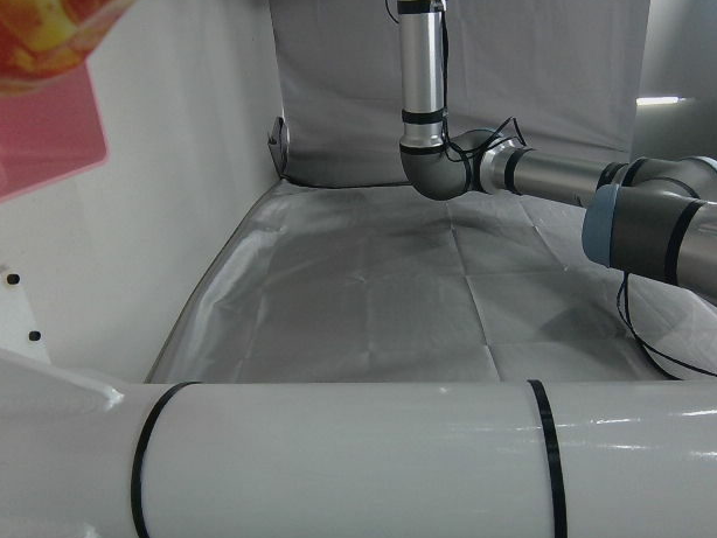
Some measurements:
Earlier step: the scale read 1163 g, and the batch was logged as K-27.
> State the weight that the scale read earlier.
The scale read 1163 g.
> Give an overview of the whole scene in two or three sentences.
The view looks over a glossy white tube with black bands toward an area lined with grey sheeting, with a white wall on the left. A silver robot arm with black bands, a blue end cap and loose black cables reaches in from the right. At the upper left are a blurry, shiny red-and-yellow object and a flat pink shape.
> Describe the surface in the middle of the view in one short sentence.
It is a flat area covered with a creased, shiny grey sheet.
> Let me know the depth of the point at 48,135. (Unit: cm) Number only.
47.9
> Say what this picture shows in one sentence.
A white tube with black bands crosses the foreground, with a silver jointed robot arm beyond it and blurry red-yellow and pink items at the upper left.
